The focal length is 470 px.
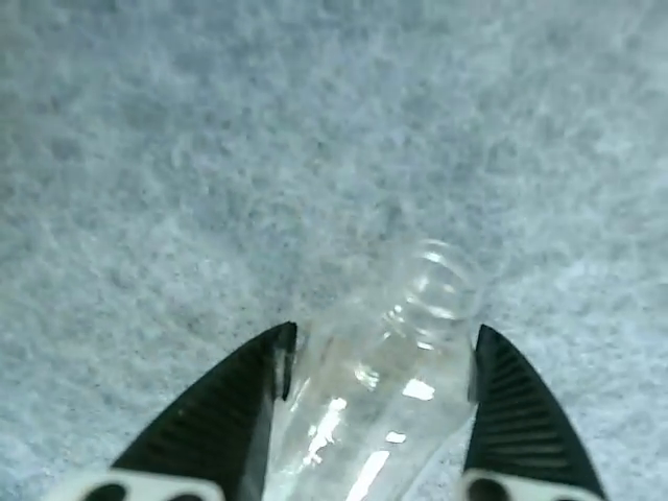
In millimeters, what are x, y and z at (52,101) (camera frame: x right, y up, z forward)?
(-68, 35, 109)

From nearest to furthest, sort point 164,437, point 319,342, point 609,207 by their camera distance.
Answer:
point 164,437 → point 609,207 → point 319,342

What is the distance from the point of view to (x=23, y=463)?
196 millimetres

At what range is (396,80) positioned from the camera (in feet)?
0.316

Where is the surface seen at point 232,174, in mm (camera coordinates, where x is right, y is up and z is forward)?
(-27, 18, 112)

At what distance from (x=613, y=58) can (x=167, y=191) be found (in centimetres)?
10.1

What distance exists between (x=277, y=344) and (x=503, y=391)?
2.01 inches

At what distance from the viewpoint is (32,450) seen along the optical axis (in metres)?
0.190

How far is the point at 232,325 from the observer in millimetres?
138

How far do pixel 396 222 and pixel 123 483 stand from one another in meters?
0.075

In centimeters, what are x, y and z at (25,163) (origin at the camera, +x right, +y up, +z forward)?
(-8.1, 2.2, 11.9)

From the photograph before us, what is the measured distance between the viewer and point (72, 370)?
15.9 centimetres

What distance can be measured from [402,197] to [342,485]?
10.5cm

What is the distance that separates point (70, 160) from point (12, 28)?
0.100 feet

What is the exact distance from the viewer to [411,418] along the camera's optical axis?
5.48 inches

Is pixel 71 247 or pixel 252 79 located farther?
pixel 71 247

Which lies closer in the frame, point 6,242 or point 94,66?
point 94,66

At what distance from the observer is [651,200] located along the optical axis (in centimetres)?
10.2

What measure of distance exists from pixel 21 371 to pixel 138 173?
0.099 metres

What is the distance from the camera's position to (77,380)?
0.162 m

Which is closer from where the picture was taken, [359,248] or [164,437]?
[164,437]

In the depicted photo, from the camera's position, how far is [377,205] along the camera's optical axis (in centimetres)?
11.1

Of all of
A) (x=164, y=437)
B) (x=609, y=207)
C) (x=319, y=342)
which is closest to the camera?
(x=164, y=437)
